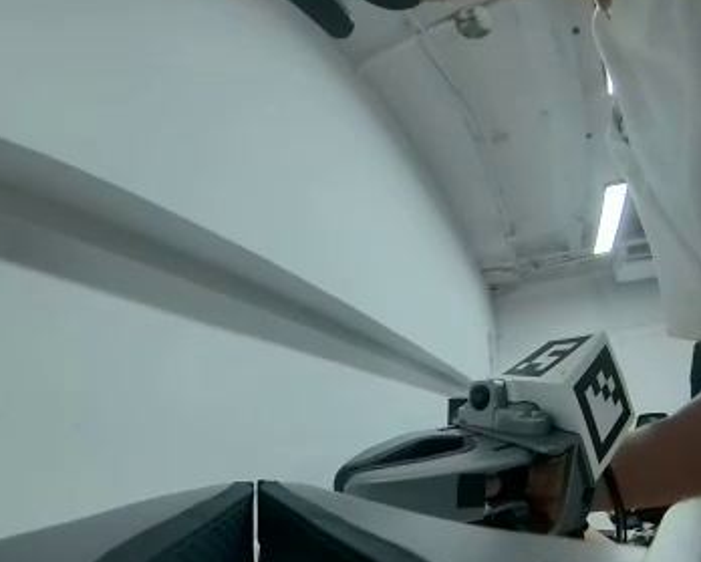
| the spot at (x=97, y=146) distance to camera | 414mm. |
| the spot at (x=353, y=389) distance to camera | 1215mm. |
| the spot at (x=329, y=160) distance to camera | 1173mm. |
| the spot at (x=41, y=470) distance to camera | 300mm. |
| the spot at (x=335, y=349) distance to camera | 1162mm. |
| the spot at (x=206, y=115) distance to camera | 674mm. |
